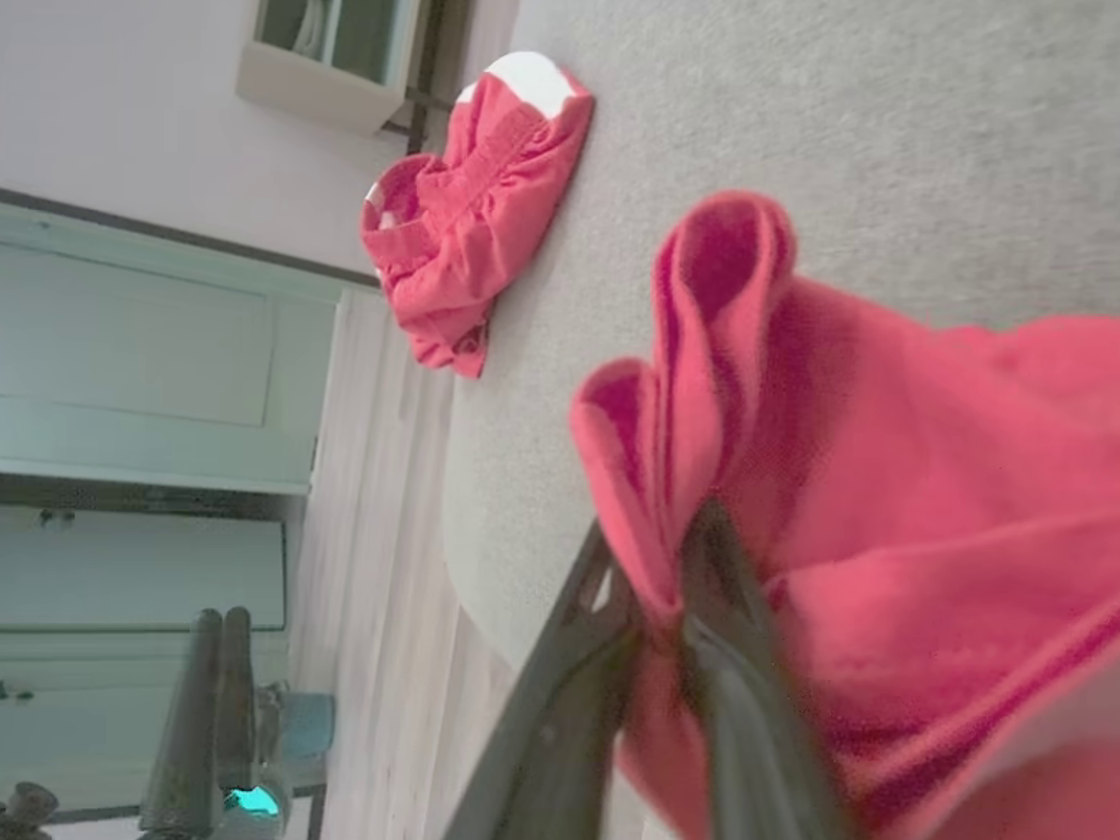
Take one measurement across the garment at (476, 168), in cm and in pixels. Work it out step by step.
Physical span ≈ 15.5 cm
Endpoints: (403, 329), (530, 53)
Apparent span = √((530 − 403)² + (329 − 53)²) = 304 px
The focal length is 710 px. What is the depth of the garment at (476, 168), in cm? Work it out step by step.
Depth = focal length × physical span ÷ apparent span = 710 × 15.5 ÷ 304 = 36.2 cm
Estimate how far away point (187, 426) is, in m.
2.699
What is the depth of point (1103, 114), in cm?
12.5
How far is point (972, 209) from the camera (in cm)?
14.6
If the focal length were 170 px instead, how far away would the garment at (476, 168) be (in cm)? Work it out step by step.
Depth = focal length × physical span ÷ apparent span = 170 × 15.5 ÷ 304 = 8.7 cm
